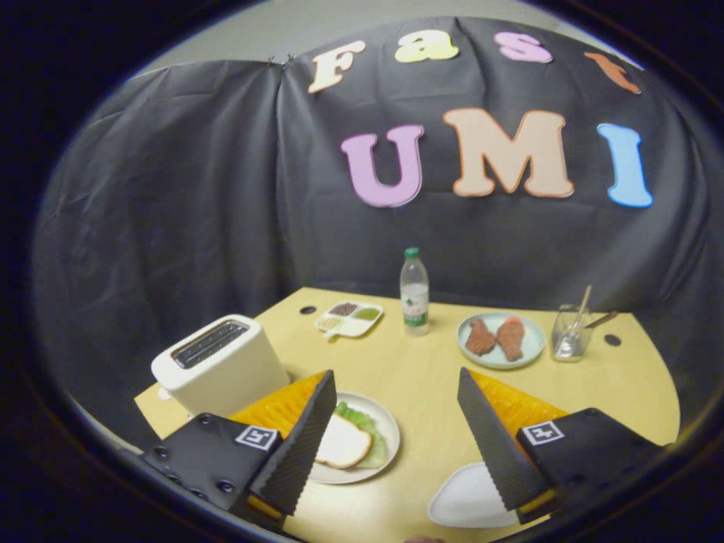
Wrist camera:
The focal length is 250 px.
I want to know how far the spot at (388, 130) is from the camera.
583 millimeters
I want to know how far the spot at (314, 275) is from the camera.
904 millimeters
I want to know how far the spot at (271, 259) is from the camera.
870 millimeters
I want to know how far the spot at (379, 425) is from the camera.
278 millimeters
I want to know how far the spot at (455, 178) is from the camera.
546 millimeters
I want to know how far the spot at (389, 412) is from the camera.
283 millimeters
